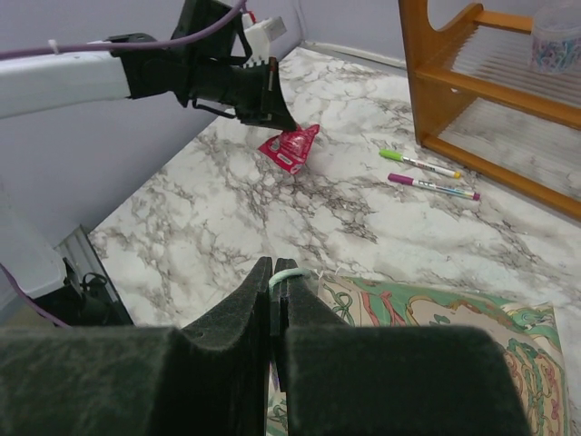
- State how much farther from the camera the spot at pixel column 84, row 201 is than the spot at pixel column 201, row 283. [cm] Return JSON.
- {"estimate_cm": 19.8}
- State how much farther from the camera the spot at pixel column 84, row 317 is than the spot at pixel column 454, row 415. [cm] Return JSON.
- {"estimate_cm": 56.7}
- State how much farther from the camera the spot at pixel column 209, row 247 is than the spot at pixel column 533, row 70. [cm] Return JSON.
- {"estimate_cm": 24.6}
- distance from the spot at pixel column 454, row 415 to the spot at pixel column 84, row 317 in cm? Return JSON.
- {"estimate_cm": 69.0}
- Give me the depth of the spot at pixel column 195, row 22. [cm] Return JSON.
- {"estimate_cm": 43.3}
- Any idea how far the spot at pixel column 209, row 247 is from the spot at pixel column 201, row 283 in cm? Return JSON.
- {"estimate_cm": 7.2}
